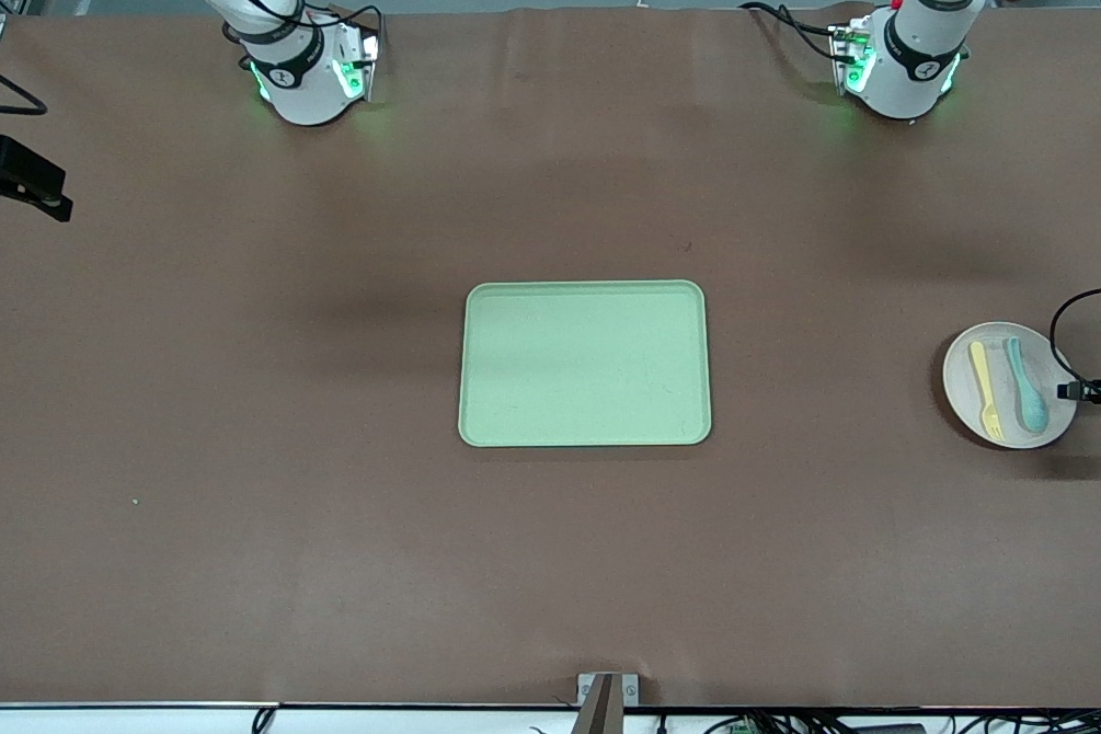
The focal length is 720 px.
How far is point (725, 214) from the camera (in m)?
1.227
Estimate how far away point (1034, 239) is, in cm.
120.1
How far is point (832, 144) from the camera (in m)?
1.272
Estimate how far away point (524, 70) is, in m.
1.329
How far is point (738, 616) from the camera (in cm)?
99.8
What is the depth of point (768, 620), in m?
0.996
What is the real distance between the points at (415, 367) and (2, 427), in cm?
63.3
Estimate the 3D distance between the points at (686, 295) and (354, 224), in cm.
57.7
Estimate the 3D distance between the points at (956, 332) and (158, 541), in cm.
124.1
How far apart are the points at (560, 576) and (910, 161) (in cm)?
90.9
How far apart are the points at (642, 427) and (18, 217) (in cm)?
113.3
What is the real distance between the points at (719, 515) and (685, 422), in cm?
14.6
